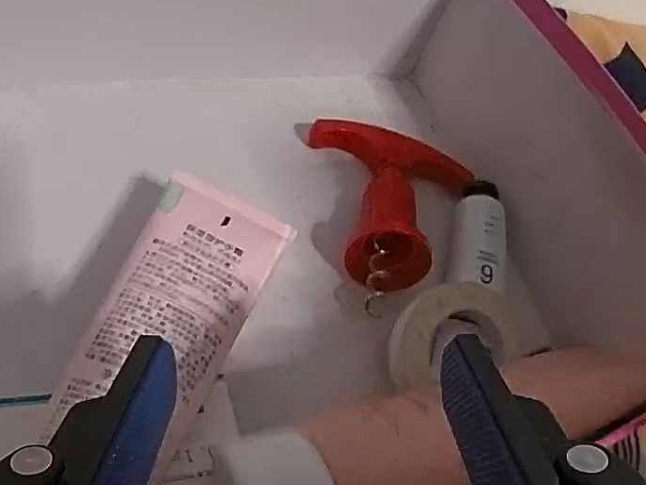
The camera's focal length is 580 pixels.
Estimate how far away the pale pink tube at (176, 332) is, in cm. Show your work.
Physical span ≈ 4.2 cm
Opposite edges: (106, 296), (225, 358)
Span in the image = sqrt((225 - 106)^2 + (358 - 296)^2) = 134 px
Distance from the camera = focal length * physical span / span in the image = 580 * 4.2 / 134 = 18.2 cm
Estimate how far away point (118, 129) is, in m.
0.264
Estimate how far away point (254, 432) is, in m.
0.192
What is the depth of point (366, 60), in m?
0.327
